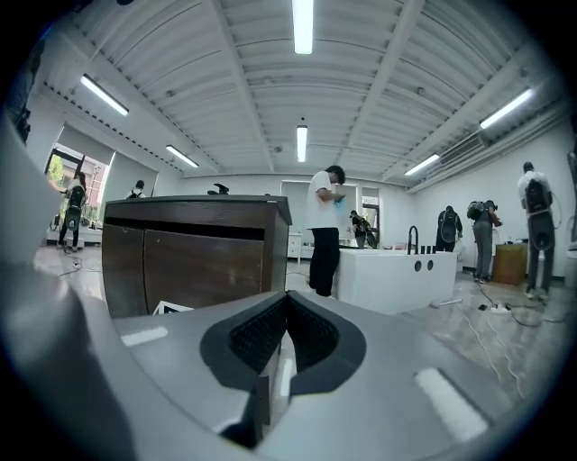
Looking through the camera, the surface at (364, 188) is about 433.9 cm away.
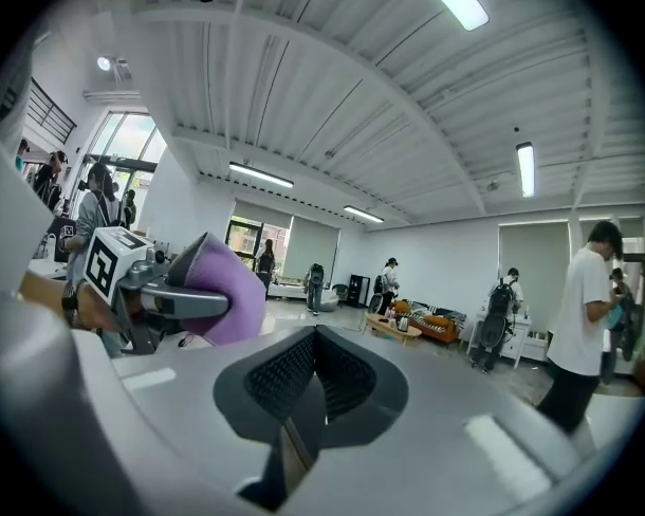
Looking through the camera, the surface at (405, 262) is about 425.1 cm away.
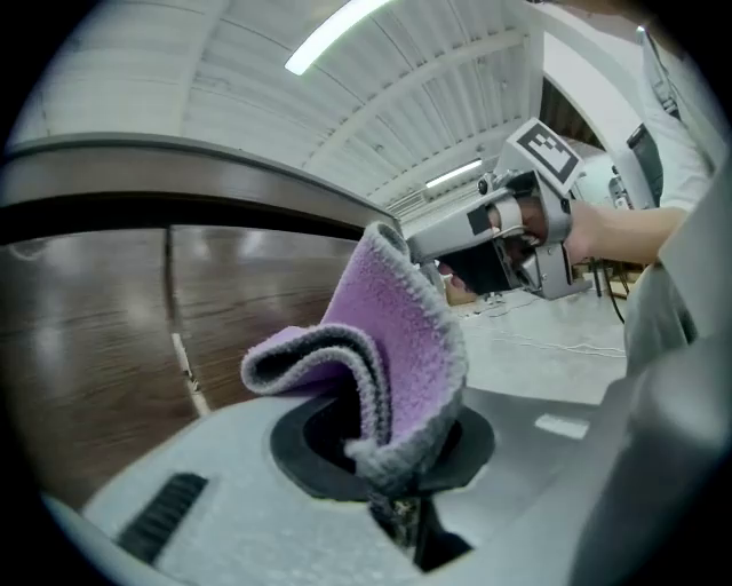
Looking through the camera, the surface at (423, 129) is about 211.0 cm away.
